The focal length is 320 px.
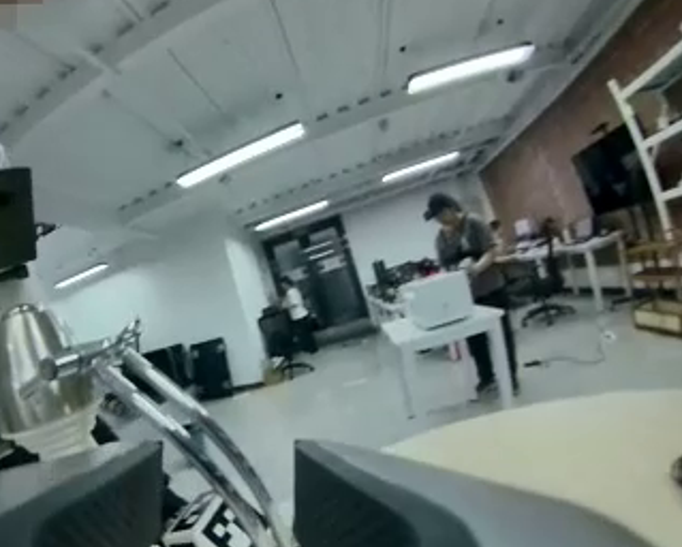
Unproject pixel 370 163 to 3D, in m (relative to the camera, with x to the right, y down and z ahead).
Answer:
(0.493, -1.639, 4.888)

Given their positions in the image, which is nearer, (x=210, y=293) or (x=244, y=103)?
(x=244, y=103)

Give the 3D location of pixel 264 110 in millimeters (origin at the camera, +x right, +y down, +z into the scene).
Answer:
(-629, -1512, 2732)

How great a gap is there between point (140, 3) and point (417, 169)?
14.391 ft

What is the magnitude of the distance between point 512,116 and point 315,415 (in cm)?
497.2

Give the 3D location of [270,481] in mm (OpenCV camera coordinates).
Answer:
(-399, 1424, 1939)

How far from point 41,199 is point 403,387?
403.8 centimetres

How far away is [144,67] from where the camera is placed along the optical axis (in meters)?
1.612

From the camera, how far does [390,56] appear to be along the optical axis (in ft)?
8.622

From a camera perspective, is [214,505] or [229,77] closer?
[214,505]

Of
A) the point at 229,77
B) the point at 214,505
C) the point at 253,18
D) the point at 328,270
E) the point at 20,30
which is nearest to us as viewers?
the point at 214,505

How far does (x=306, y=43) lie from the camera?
6.940 ft

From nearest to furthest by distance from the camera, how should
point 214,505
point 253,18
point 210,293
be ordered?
point 214,505, point 253,18, point 210,293

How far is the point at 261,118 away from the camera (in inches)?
112.88

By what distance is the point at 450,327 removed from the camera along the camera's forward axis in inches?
68.55

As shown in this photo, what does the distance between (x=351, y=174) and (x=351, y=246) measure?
1.126 meters

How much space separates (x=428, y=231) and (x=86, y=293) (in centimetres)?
557.1

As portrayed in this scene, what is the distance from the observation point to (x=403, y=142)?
4687 millimetres

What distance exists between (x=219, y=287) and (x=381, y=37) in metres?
3.440

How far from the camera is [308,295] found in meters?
5.107

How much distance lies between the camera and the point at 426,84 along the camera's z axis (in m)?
2.547

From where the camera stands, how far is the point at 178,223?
4.125m

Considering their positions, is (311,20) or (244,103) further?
(244,103)
